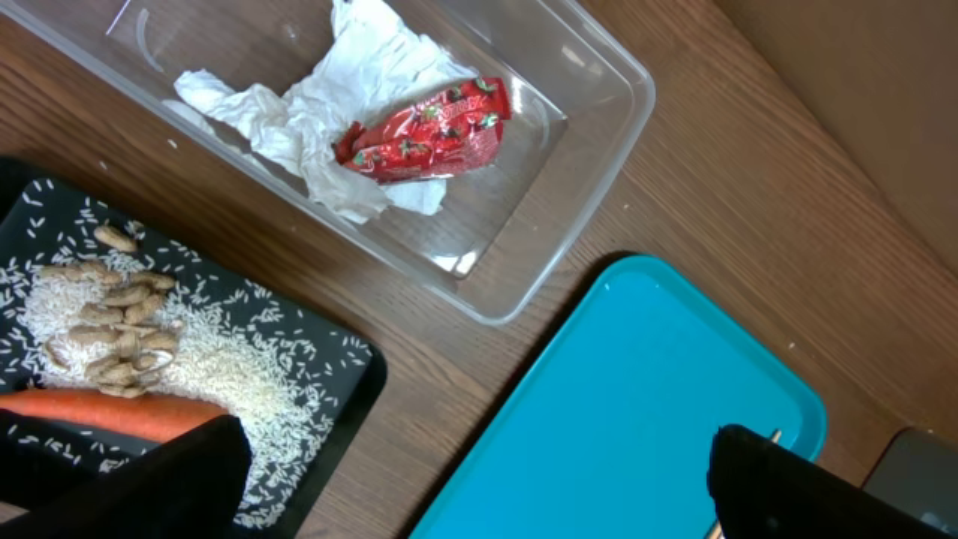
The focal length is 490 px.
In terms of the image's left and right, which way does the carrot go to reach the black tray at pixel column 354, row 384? Right.
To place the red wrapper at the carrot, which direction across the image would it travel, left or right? Left.
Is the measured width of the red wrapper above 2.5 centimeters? Yep.
